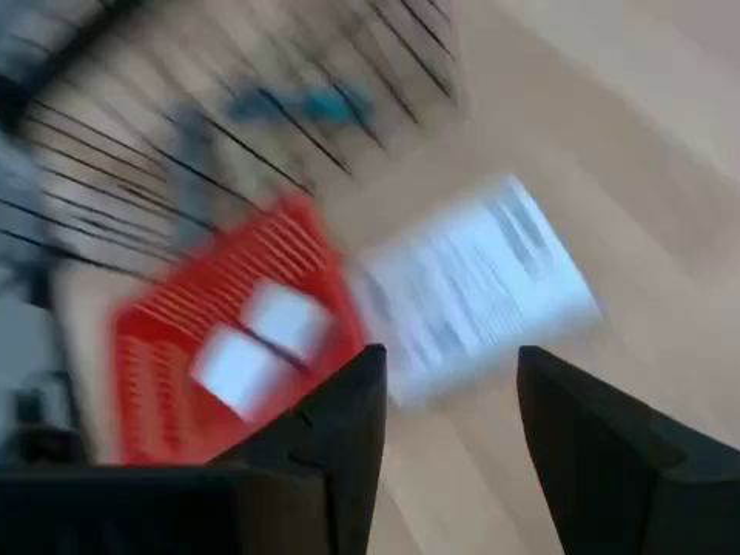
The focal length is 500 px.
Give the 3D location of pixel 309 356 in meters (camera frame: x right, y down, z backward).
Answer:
(-0.034, 0.045, -0.289)

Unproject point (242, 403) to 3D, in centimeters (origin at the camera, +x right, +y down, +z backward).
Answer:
(-7.0, 7.0, -28.3)

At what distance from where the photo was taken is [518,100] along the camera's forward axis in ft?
1.008

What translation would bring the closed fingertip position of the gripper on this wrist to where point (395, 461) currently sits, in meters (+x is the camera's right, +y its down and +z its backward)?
(-0.004, 0.078, -0.155)

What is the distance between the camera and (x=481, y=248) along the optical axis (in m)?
0.280

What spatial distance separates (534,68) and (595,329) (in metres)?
0.173

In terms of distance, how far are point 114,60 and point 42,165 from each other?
0.437 ft

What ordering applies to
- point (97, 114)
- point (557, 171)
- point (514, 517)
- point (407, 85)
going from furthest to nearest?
point (97, 114)
point (407, 85)
point (557, 171)
point (514, 517)

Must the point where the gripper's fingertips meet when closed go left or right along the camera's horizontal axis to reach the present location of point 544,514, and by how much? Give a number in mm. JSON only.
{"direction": "right", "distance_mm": 63}

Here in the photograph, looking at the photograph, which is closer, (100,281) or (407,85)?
(407,85)

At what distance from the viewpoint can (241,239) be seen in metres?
0.303

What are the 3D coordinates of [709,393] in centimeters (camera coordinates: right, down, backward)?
(15.0, 5.1, -20.9)

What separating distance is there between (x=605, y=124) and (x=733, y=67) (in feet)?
0.230

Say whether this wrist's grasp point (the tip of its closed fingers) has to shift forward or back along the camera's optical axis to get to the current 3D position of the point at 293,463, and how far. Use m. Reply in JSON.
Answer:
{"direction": "back", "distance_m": 0.050}

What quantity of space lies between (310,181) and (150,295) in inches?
5.12

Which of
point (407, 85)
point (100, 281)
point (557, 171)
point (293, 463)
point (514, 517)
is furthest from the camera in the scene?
point (100, 281)

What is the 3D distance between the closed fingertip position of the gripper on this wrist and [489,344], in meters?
0.160

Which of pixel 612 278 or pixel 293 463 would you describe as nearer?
pixel 293 463

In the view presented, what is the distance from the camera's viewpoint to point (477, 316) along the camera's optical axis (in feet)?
0.877

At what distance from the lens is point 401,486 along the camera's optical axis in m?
0.256

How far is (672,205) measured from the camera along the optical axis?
0.245 meters

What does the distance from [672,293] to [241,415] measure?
238 mm

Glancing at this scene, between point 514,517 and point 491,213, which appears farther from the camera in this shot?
point 491,213

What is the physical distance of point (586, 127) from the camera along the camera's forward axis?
11.06 inches

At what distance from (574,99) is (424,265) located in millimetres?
134

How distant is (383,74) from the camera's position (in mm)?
366

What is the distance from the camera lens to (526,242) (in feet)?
0.886
